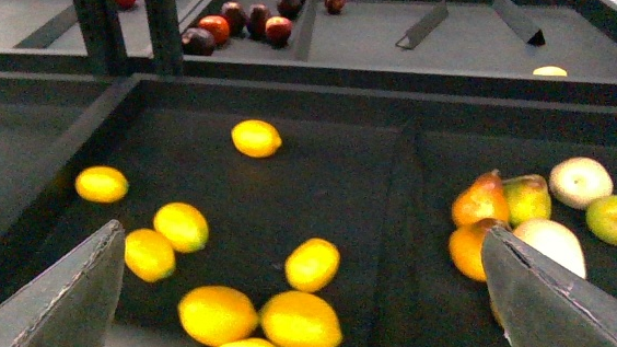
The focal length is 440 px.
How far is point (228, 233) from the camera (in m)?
0.652
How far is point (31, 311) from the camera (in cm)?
6.9
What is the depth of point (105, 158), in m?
0.805
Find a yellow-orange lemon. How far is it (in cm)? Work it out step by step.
Location: (255, 138)
Edge pixels: (232, 139), (281, 139)
Apparent size = 281 - 232 = 49 px
Real size ~ 9.1 cm
Distance = focal length * real size / apparent size = 440 * 9.1 / 49 = 81.7 cm
